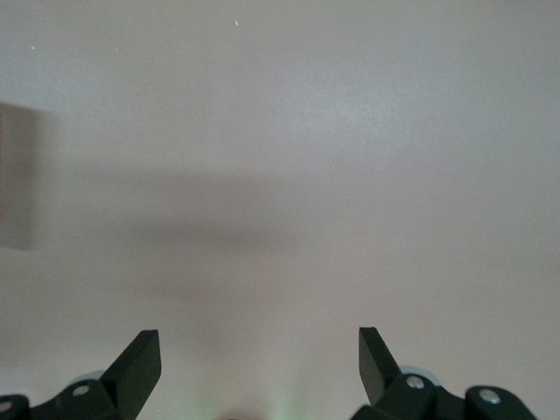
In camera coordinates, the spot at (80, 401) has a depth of 4 inches.
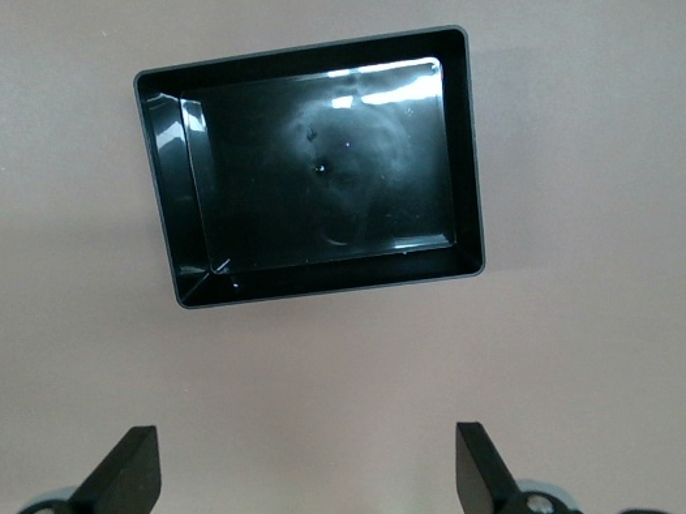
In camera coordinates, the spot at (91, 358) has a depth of 26 inches.
